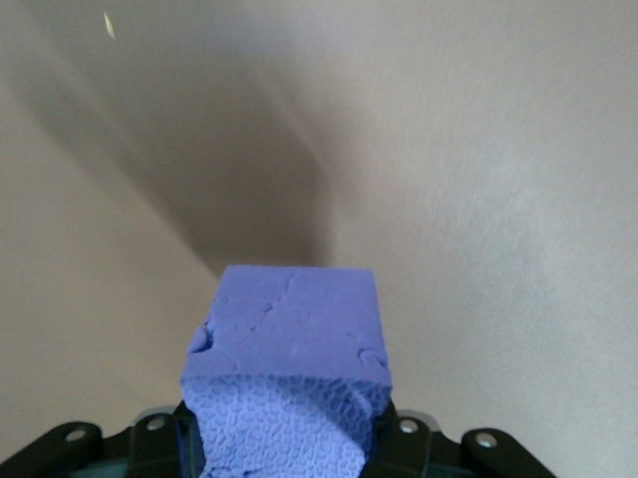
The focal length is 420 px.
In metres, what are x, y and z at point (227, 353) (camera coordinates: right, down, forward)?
(-0.027, 0.034, 0.122)

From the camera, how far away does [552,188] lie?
0.643ft

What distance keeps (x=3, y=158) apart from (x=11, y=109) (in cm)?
2.7

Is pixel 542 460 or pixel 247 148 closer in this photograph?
pixel 247 148

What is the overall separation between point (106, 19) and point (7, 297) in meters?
0.178

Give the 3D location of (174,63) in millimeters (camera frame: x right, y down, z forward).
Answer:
(-64, -78, 185)

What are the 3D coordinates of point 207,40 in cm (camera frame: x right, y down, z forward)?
(-4.8, -8.5, 17.9)

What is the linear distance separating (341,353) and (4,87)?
0.655 feet

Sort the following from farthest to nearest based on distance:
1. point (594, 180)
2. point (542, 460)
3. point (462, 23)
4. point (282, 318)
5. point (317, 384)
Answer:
point (542, 460)
point (594, 180)
point (462, 23)
point (282, 318)
point (317, 384)

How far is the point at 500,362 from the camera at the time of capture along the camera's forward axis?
0.245 meters

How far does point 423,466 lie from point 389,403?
0.030 metres

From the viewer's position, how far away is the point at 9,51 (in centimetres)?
18.8

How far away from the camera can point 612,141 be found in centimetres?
18.5

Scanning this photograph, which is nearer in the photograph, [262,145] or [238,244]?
[262,145]

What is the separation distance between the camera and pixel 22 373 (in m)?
0.281

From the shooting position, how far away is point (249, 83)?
0.610 ft

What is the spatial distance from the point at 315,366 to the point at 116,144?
154mm

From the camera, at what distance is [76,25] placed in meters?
0.181

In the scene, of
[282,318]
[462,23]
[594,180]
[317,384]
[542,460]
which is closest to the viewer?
[317,384]

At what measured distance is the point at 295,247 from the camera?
22.1cm

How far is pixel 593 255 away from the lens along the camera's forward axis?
0.688ft

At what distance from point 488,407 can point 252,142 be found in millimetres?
215

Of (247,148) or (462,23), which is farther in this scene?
(247,148)
